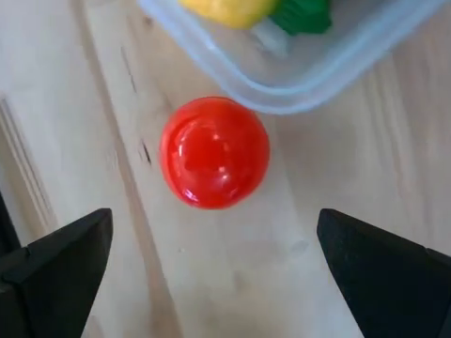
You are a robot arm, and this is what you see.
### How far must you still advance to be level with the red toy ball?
about 1.3 inches

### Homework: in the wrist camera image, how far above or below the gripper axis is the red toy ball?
up: 0.7 inches

